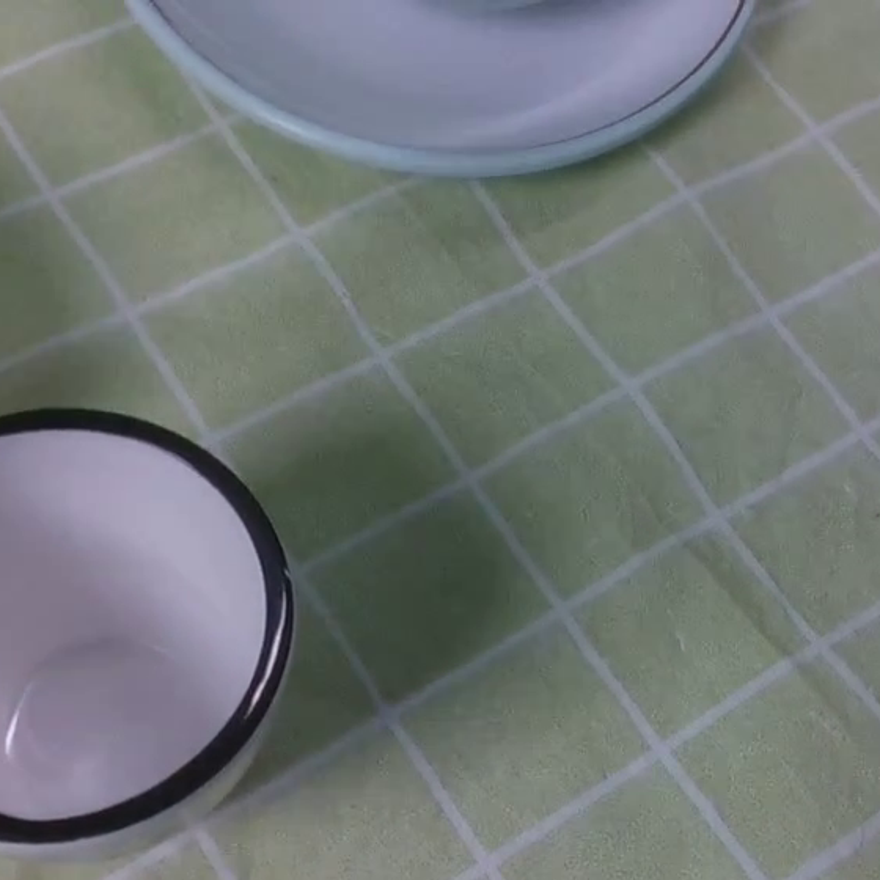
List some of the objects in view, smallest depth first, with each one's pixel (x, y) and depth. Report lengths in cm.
1. light blue plate: [395, 157], 35.5 cm
2. white bowl: [461, 88], 37.8 cm

